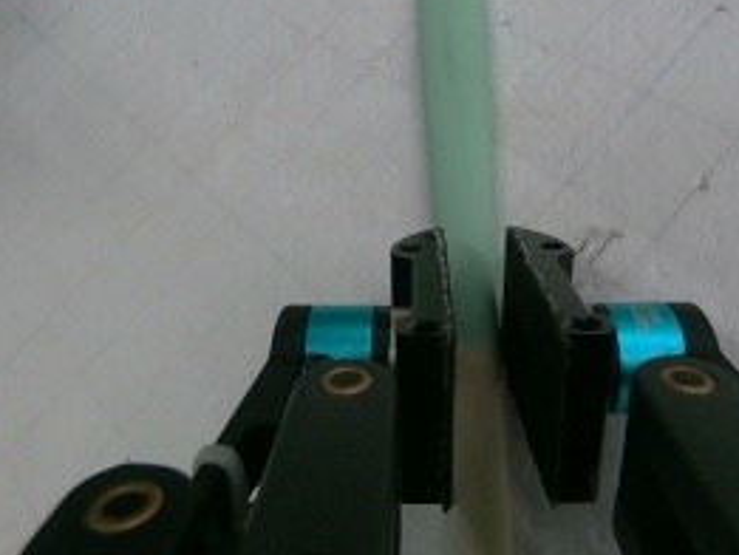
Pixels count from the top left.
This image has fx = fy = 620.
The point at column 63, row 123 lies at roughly 18.3 cm from the camera.
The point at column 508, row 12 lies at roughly 13.5 cm from the camera.
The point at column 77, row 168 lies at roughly 17.2 cm from the camera.
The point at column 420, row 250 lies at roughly 9.0 cm from the camera.
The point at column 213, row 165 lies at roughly 15.2 cm from the camera.
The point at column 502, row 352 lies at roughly 9.4 cm from the camera.
